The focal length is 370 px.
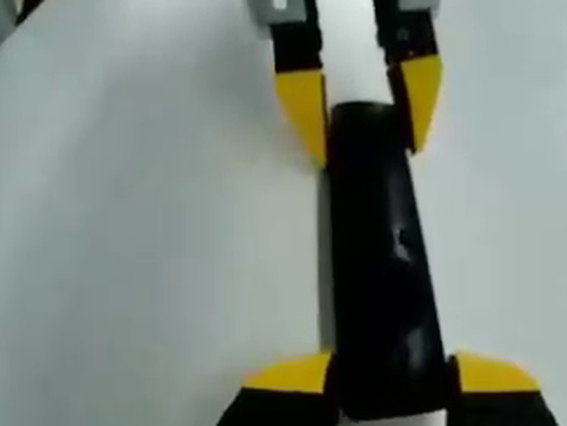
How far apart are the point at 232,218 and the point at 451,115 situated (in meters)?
0.154

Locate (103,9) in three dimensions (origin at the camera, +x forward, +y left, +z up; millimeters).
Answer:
(267, 176, 168)

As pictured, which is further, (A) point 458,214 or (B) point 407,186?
(A) point 458,214

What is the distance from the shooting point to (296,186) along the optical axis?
0.178 metres

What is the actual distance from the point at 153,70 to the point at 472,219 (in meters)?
0.215

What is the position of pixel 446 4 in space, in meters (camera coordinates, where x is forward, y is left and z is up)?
(0.319, -0.163, 0.225)

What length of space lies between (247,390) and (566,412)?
5.69 inches

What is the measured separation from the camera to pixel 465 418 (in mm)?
68

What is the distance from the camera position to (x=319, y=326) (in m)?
0.143

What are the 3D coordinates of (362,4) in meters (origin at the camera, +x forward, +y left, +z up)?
(0.293, -0.063, 0.191)

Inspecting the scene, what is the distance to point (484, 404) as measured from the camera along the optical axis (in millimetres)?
71

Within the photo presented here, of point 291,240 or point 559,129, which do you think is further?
point 559,129

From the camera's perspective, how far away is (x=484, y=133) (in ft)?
0.684

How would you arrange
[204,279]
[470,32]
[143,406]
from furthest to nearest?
[470,32] > [204,279] > [143,406]

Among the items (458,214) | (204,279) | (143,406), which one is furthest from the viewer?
(458,214)

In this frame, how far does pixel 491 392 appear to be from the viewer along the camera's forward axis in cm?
7.5

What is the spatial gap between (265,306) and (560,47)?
0.433 meters

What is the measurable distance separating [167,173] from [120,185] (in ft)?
0.085

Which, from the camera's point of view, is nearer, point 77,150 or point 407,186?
point 407,186

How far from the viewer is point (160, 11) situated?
0.265 meters

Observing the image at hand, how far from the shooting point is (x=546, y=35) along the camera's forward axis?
32.1 centimetres

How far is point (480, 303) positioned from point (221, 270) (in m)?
0.116

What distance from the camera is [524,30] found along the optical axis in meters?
0.315
